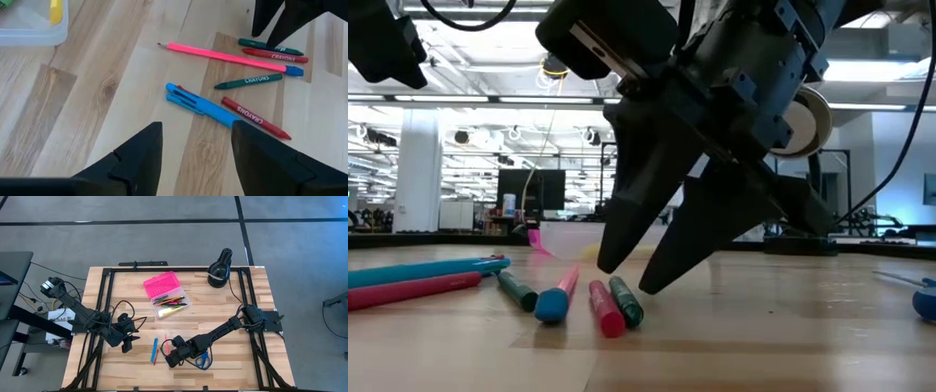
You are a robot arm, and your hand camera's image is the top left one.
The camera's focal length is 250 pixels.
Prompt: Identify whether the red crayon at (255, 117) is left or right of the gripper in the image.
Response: right

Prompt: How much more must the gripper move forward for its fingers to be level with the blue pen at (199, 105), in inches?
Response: 5.8 inches

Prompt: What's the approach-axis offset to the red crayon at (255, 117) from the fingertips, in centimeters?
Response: 15.3 centimeters

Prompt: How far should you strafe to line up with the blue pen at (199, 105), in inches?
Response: right: 0.6 inches

